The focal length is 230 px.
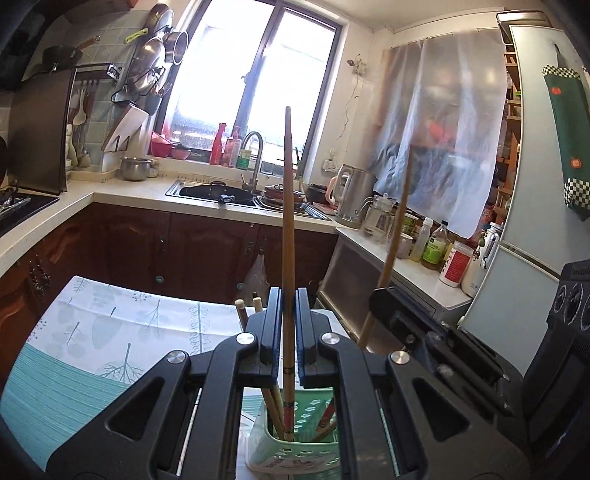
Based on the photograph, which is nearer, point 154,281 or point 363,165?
point 154,281

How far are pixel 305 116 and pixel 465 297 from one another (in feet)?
4.801

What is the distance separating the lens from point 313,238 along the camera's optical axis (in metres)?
1.022

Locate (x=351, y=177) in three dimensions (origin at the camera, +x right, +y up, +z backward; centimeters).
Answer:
(30.2, 27.3, -106.8)

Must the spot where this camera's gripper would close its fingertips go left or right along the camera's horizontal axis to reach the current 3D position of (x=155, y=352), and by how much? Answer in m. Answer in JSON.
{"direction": "left", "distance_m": 0.229}

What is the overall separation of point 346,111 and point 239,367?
1626mm

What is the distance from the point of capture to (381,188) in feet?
3.897

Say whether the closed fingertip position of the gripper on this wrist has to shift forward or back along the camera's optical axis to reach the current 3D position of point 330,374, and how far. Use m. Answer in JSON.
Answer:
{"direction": "back", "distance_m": 0.067}

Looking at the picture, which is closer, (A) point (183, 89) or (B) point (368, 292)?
(B) point (368, 292)

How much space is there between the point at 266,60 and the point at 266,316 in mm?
1688

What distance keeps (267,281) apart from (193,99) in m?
1.223

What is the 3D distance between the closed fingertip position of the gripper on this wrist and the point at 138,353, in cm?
33.7

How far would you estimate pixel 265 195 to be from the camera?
117.2 centimetres

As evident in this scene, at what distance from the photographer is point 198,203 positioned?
819mm

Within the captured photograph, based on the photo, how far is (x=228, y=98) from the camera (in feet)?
4.149

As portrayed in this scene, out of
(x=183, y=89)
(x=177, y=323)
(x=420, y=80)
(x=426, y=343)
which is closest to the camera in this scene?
(x=426, y=343)

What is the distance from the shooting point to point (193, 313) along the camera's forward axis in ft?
1.384

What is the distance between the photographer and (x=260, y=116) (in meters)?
1.382

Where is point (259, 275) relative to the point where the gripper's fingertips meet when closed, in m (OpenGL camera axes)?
(-0.133, -0.151, -0.824)

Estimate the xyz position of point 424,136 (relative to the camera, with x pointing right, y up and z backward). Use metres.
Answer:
(0.703, 0.500, -0.959)

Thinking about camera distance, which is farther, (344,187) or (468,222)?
(344,187)

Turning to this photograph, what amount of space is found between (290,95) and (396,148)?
2.698 ft

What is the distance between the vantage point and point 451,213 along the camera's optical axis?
0.805 metres

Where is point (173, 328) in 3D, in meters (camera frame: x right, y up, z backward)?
(-0.223, -0.183, -0.363)

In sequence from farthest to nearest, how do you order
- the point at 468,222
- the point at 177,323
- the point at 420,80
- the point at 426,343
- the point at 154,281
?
the point at 420,80
the point at 154,281
the point at 468,222
the point at 177,323
the point at 426,343

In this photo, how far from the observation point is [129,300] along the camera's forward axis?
1.240ft

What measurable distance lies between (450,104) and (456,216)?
609 mm
